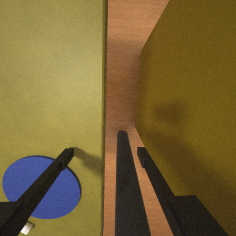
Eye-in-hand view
By my estimate, the coaster at (x=56, y=195) is 144 mm from the camera.
Relative to the surface at (x=200, y=7), the surface at (x=137, y=71) is further back by 550 mm.
Relative to the camera, the surface at (x=6, y=156) sits at a depth of 134 mm.
From the viewpoint of this photo, the surface at (x=206, y=89) is 175 mm away.
The surface at (x=112, y=14) is at a depth of 668 mm.
